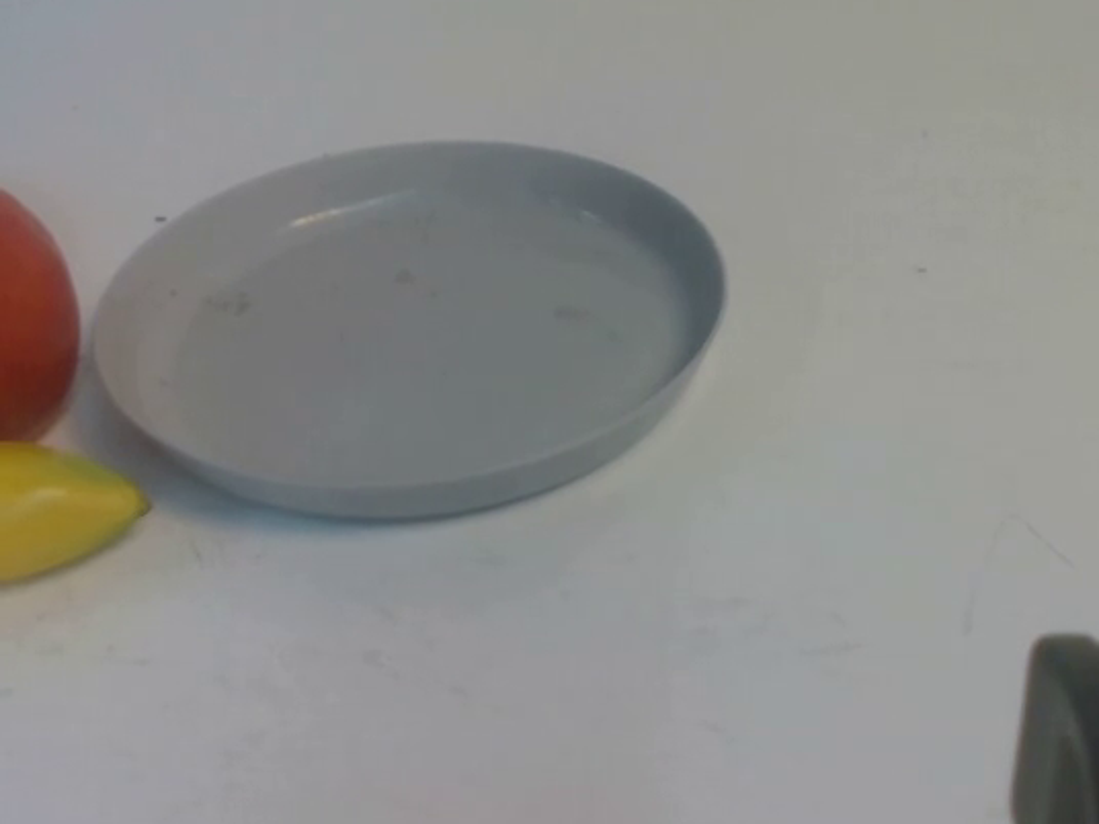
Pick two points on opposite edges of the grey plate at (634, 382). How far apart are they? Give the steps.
Physical size ≈ 18.1 cm
Edges: (93, 331), (712, 331)
Size in the image = 712 − 93 = 619 px
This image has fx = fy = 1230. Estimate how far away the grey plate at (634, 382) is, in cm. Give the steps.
Depth = focal length × physical size / size in the image = 1230 × 18.1 / 619 = 36.0 cm
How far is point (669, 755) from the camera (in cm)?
26.6
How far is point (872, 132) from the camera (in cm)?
48.0
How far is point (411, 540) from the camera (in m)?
0.314
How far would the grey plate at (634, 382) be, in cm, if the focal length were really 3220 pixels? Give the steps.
Depth = focal length × physical size / size in the image = 3220 × 18.1 / 619 = 94.2 cm
